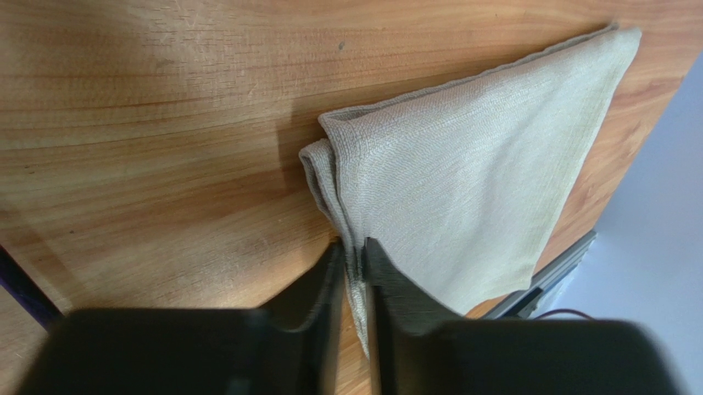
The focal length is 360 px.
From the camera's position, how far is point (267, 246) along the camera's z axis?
0.463 feet

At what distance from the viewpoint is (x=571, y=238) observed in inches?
20.94

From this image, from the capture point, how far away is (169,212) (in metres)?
0.108

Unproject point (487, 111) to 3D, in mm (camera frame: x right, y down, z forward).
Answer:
(62, -42, 167)

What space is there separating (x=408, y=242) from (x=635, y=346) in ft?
0.526

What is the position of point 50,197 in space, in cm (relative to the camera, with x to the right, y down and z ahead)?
(-7.5, -0.1, 8.6)

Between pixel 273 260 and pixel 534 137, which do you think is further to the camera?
pixel 534 137

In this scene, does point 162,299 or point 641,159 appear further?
point 641,159

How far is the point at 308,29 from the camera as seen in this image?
106 millimetres

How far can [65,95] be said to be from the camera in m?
0.078

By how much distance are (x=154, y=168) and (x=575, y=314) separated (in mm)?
864

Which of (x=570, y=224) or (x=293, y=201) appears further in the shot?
(x=570, y=224)

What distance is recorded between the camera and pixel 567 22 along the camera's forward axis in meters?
0.201

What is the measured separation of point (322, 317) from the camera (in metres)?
0.069

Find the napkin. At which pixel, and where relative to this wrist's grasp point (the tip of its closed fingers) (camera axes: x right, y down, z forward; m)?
(462, 165), offset (0.055, -0.037, 0.032)

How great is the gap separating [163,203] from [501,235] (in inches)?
9.78

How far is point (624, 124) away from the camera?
393 mm

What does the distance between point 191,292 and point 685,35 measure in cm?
50.8
